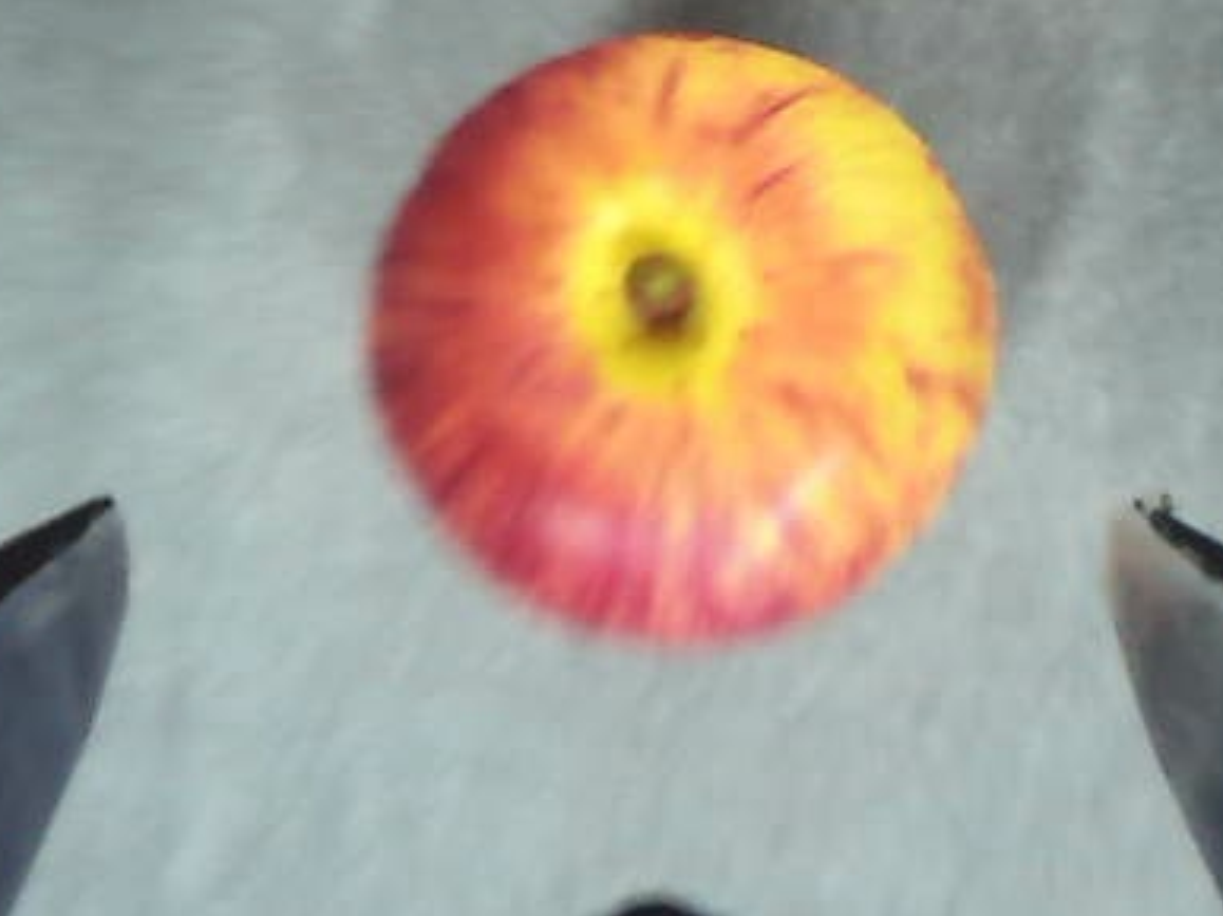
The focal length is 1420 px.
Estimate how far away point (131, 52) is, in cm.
23.1
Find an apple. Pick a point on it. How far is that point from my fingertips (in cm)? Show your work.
Where the fingertips would meet: at (635, 537), depth: about 13.4 cm
Apple: at (685, 321), depth: about 15.6 cm
Forward = object depth - fingertip depth = 15.6 - 13.4 = 2.2 cm
Right of the fingertips: about 0.6 cm
Down from the fingertips: about -1.9 cm
Straight-line distance = sqrt(forward^2 + right^2 + down^2) = sqrt(2.2^2 + 0.6^2 + (-1.9)^2) = 3.0 cm
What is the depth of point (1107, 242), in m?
0.21
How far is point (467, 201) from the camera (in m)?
0.16
